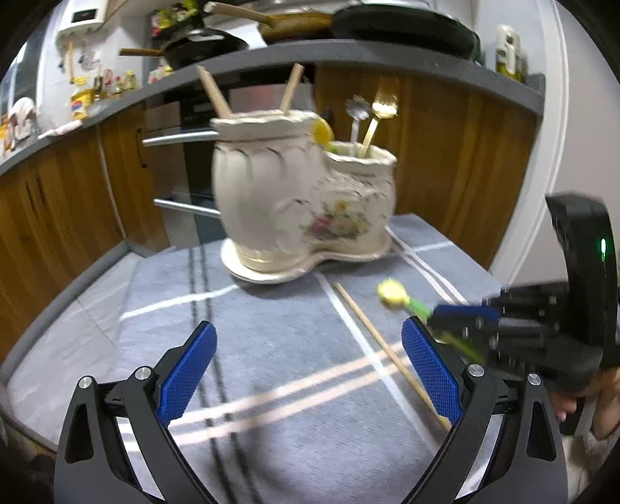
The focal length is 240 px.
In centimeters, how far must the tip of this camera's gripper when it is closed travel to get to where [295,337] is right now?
6.3

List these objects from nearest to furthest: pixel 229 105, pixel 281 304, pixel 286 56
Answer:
pixel 281 304
pixel 286 56
pixel 229 105

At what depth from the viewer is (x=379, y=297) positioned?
223 millimetres

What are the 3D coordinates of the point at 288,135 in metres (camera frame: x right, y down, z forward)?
(-0.015, -0.083, 0.148)

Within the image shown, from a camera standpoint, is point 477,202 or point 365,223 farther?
point 477,202

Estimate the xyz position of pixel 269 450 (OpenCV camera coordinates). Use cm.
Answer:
(-2.5, 11.9, 10.9)

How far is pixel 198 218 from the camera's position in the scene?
0.69m

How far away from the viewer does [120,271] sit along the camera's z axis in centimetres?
95.6

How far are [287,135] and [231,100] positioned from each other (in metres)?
0.43

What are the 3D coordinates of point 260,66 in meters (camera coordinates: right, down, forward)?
(-0.102, -0.382, 0.362)

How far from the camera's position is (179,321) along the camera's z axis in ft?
0.60

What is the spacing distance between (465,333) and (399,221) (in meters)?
0.24

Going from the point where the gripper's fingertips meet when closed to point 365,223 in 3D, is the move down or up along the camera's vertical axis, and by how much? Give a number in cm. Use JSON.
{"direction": "up", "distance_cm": 6.4}

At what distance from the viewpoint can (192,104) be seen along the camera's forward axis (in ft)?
1.55

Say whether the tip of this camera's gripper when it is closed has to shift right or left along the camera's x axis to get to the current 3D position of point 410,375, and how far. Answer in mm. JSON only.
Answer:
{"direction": "right", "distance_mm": 76}

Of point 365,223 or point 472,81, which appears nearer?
point 365,223

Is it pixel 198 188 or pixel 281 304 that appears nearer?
pixel 281 304

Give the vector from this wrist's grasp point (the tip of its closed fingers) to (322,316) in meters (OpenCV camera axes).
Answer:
(0.011, 0.018, 0.072)

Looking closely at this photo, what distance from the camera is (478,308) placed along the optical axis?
14.8 centimetres

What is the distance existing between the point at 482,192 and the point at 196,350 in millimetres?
493

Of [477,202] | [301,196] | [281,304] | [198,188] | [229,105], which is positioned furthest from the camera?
[198,188]

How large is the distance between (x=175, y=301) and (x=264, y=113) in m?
0.20

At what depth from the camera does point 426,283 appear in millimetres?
239

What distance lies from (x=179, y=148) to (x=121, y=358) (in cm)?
61.9

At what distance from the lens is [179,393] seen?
2.63 inches

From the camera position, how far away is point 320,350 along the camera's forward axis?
0.17 m

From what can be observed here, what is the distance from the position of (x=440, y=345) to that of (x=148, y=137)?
88.0cm
